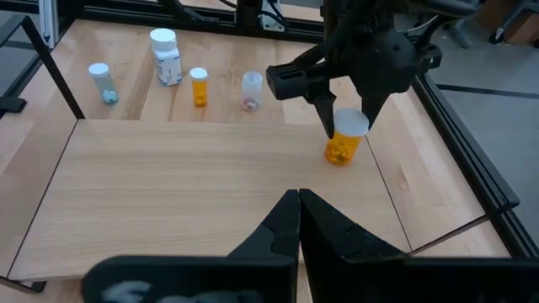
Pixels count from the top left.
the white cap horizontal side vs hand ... Right
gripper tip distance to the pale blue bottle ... 41.6 cm
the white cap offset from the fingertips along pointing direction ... 22.9 cm
